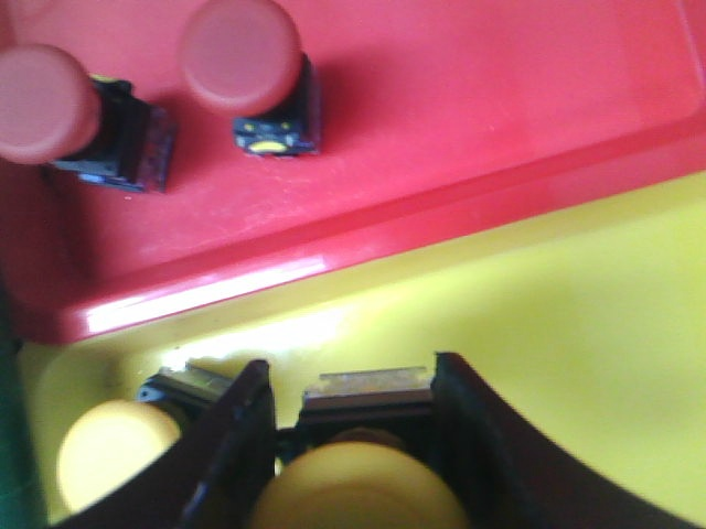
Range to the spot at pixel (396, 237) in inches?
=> 8.2
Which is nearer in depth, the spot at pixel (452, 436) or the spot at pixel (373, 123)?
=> spot at pixel (452, 436)
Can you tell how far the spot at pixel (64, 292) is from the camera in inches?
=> 9.0
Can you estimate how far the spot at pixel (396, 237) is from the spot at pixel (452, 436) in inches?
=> 4.6
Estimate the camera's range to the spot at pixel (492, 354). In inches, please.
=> 9.2
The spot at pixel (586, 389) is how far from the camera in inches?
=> 9.1
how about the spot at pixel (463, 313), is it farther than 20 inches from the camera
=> Nope
